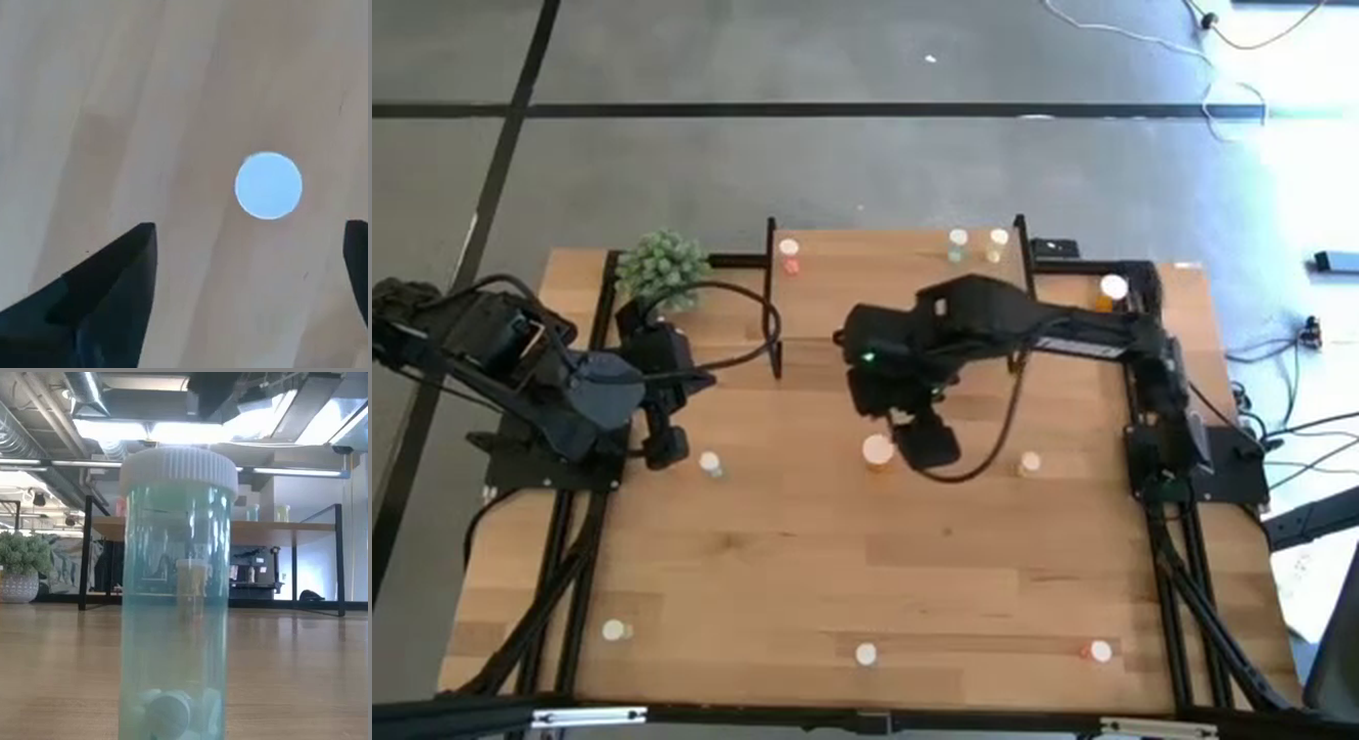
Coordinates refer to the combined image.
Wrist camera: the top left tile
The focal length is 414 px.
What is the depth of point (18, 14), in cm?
34.8
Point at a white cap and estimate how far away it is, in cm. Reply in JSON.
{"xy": [268, 185], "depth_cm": 27.7}
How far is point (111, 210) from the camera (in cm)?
34.8
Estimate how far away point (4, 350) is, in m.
0.042
